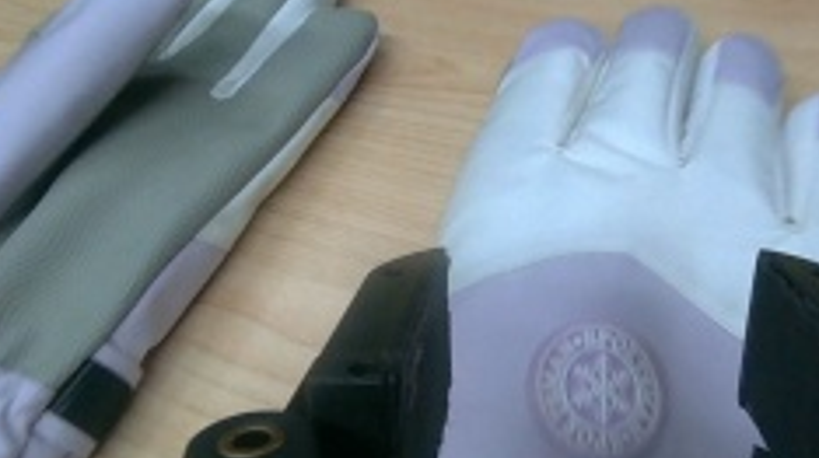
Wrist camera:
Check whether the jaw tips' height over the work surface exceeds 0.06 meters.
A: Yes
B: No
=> A
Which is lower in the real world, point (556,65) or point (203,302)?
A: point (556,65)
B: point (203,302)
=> B
